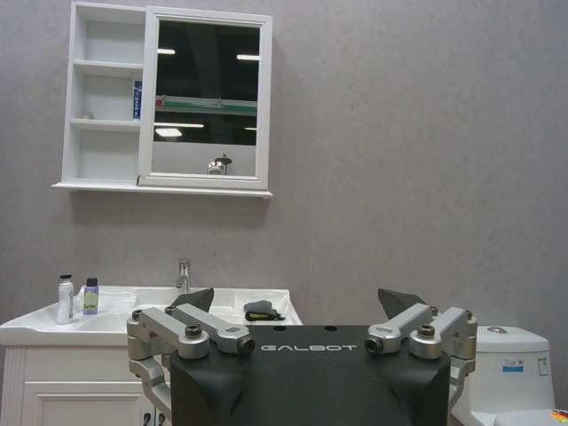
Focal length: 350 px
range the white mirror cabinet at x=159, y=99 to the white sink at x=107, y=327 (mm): 816
